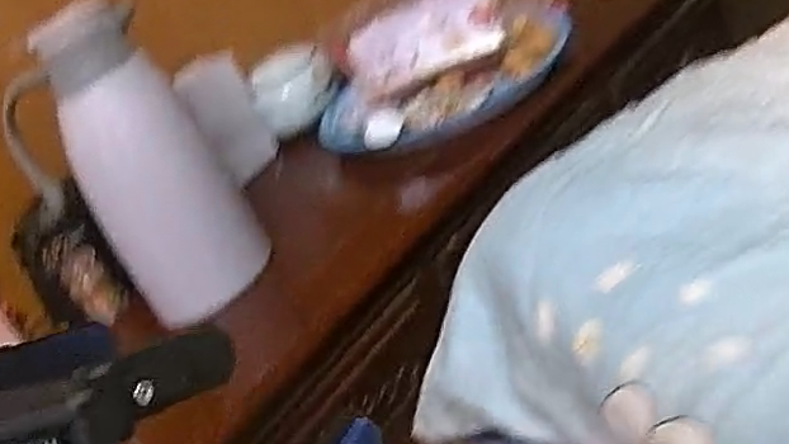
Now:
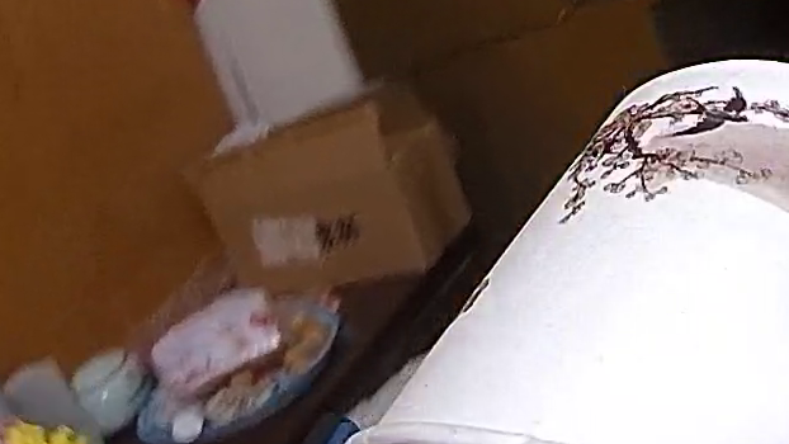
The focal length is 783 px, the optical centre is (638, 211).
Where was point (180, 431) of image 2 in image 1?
[373, 134]
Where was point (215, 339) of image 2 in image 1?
[423, 35]
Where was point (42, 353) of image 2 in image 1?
[219, 44]
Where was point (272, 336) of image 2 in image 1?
[492, 35]
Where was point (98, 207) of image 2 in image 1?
out of view
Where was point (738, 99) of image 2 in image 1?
moved
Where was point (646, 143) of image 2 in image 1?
moved
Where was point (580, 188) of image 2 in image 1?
moved
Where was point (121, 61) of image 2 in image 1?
out of view
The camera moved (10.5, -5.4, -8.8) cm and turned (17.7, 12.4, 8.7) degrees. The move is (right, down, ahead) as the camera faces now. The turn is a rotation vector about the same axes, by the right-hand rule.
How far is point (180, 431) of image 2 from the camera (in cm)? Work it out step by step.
Match in image 1: (373, 134)
Lens distortion: too large to triangulate
Estimated depth ~ 75.6 cm
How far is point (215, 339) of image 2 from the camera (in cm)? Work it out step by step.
Match in image 1: (423, 35)
Lens distortion: too large to triangulate
Estimated depth ~ 86.2 cm
